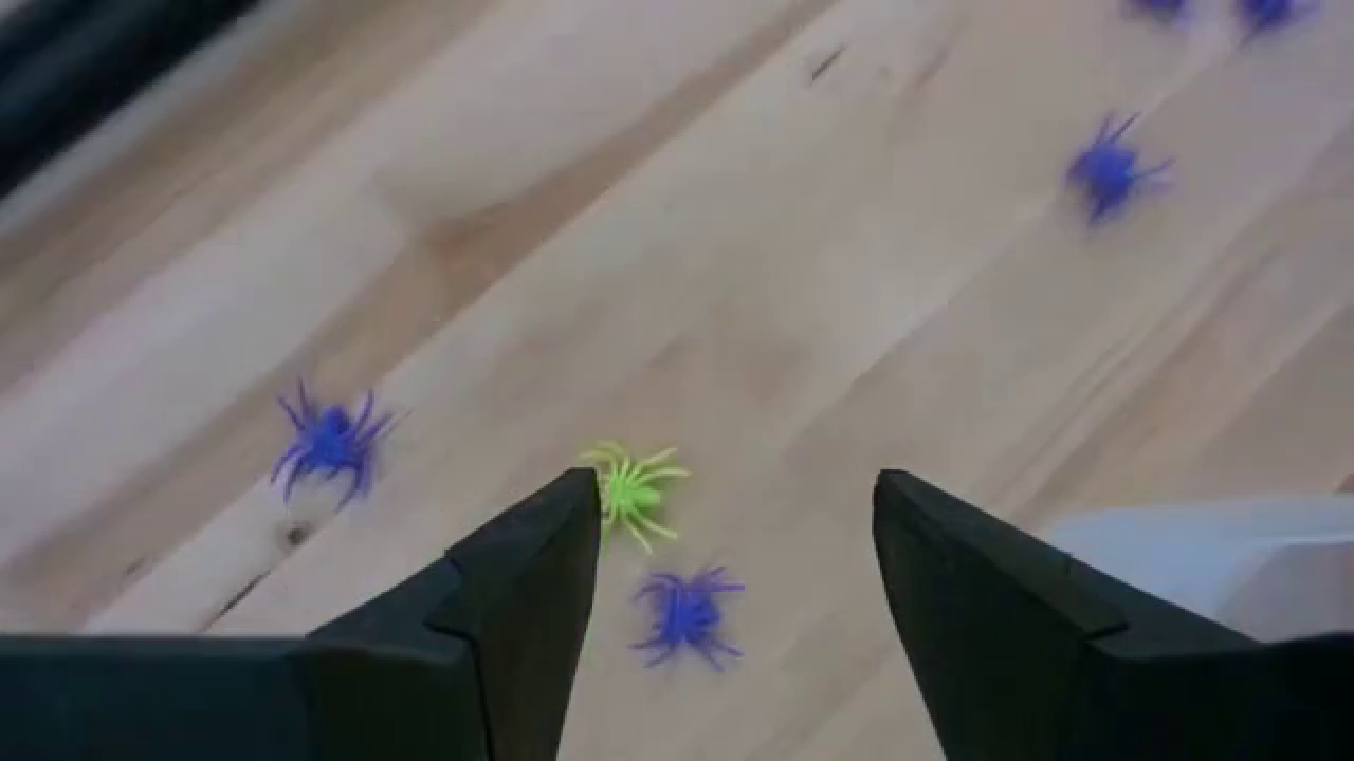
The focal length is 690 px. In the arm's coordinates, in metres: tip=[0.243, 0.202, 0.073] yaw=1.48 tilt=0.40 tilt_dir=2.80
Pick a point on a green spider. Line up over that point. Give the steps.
Green spider: pixel (631, 478)
Where the gripper would land: (688, 466)
Error right in the image ≈ -0.016 m
Error up in the image ≈ -0.003 m
Image right, in the arm's axes = (cos(yaw), sin(yaw)) = (cos(1.48), sin(1.48)) = (0.091, 0.996)
Image up, in the arm's axes = (-sin(yaw), cos(yaw)) = (-0.996, 0.091)
Move = error right * image right + error up * image up = -0.016 * (0.091, 0.996) + (-0.003) * (-0.996, 0.091) = (0.002, -0.016) m
New position = tip + move = (0.243, 0.202) + (0.002, -0.016) = (0.245, 0.186) m
Length of the move = sqrt(0.002^2 + (-0.016)^2) = 0.016 m
Lined up already (within 0.02 m)? 0.016 < 0.02, so yes
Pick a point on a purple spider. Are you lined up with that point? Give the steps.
Purple spider: pixel (331, 447)
Where the gripper would land: (688, 466)
Error right in the image ≈ -0.094 m
Error up in the image ≈ 0.006 m
Image right, in the arm's axes = (cos(yaw), sin(yaw)) = (cos(1.48), sin(1.48)) = (0.091, 0.996)
Image up, in the arm's axes = (-sin(yaw), cos(yaw)) = (-0.996, 0.091)
Move = error right * image right + error up * image up = -0.094 * (0.091, 0.996) + 0.006 * (-0.996, 0.091) = (-0.015, -0.093) m
New position = tip + move = (0.243, 0.202) + (-0.015, -0.093) = (0.228, 0.109) m
Length of the move = sqrt((-0.015)^2 + (-0.093)^2) = 0.094 m
Lined up (within 0.02 m)? 0.094 >= 0.02, so no
